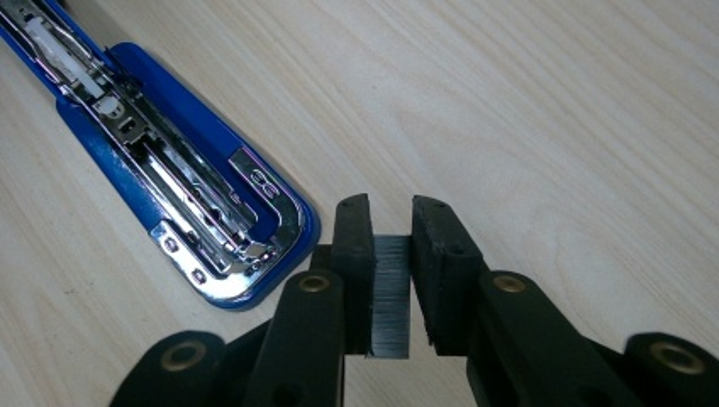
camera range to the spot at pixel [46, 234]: 17cm
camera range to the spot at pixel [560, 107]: 17cm
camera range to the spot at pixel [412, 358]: 15cm
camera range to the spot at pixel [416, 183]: 16cm
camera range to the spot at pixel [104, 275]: 16cm
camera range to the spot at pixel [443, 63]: 17cm
